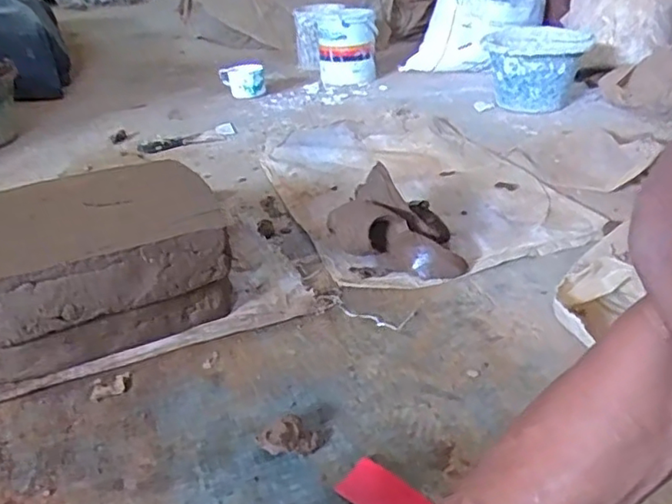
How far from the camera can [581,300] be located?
73.6 cm

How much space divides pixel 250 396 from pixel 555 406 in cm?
38.4

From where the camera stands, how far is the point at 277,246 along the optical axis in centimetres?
92.9

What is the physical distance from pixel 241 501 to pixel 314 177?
688 millimetres

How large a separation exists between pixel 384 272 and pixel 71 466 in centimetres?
45.6

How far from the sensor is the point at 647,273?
8.39 inches

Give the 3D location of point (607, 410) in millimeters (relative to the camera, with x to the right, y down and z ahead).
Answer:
(154, 90, 342)

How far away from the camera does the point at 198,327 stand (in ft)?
2.43

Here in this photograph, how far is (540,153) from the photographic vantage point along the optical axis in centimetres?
118.6

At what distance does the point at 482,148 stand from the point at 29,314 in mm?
926

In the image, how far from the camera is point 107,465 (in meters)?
0.59

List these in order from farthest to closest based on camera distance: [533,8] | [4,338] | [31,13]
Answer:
1. [31,13]
2. [533,8]
3. [4,338]

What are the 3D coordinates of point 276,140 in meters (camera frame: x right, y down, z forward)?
(-0.128, -0.239, 1.298)

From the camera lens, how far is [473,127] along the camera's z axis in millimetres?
1343

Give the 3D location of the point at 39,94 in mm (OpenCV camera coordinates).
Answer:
(-825, -440, 1678)

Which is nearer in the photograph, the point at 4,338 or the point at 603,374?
the point at 603,374

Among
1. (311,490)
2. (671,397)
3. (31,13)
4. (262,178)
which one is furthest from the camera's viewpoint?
(31,13)

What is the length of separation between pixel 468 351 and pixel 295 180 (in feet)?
1.76

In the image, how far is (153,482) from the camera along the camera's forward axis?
571 mm

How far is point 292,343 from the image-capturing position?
0.74 m

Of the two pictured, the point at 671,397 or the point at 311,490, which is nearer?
the point at 671,397

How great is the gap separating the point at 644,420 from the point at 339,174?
857mm
